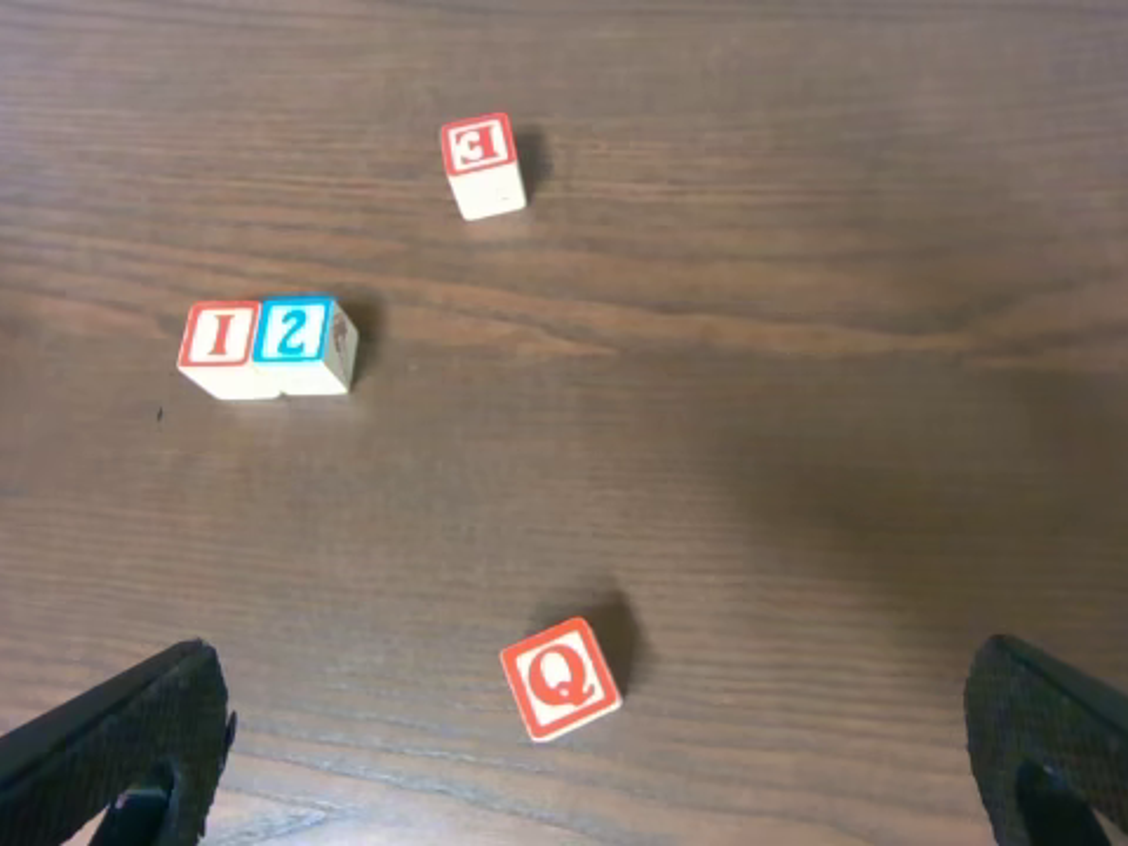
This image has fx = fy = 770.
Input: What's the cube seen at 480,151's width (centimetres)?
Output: 3.1 centimetres
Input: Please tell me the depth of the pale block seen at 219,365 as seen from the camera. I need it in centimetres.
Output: 29.7 centimetres
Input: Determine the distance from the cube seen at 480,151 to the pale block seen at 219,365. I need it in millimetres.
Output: 138 millimetres
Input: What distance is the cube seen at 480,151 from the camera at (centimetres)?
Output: 32.5 centimetres
